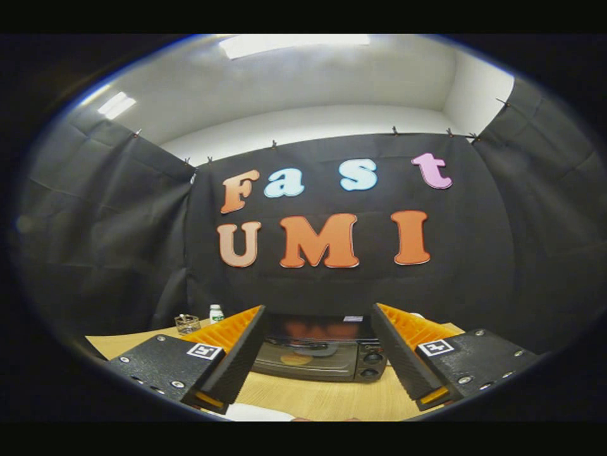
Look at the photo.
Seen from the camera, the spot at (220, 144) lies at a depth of 2.31 m.
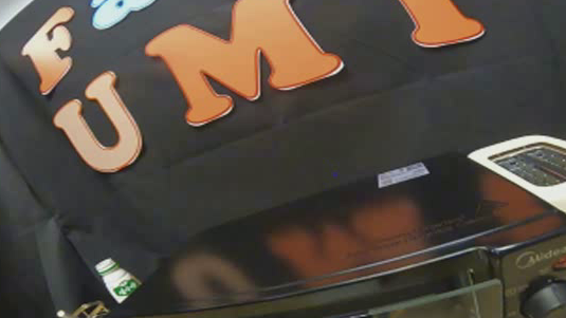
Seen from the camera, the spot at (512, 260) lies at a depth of 0.13 m.
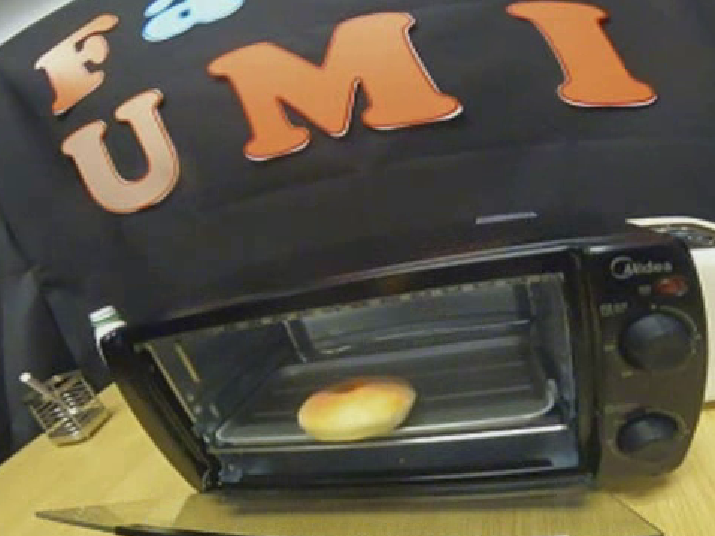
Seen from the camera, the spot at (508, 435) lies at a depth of 0.25 m.
